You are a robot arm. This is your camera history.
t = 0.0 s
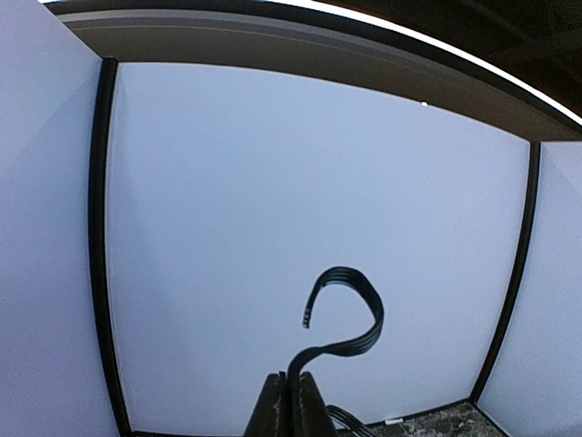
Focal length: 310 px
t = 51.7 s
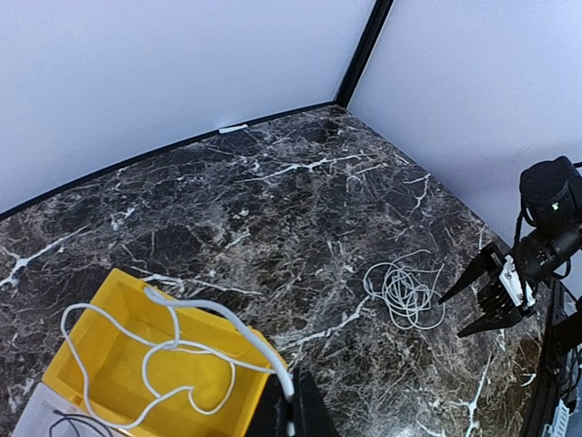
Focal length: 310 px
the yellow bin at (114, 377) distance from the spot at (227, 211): 260 mm
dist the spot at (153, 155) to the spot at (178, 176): 62 mm
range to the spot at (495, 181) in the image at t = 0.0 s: 766 mm
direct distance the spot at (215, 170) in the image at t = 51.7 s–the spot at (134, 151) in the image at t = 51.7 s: 141 mm
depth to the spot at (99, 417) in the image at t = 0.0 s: 534 mm
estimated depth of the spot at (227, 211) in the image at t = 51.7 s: 427 mm
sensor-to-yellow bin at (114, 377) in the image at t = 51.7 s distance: 244 mm
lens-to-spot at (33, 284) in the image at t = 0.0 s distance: 353 mm
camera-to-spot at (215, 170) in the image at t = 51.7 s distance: 475 mm
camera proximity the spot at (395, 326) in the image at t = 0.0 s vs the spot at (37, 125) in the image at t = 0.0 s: the spot at (37, 125) in the image at t = 0.0 s
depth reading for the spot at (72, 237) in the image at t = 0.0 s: 493 mm
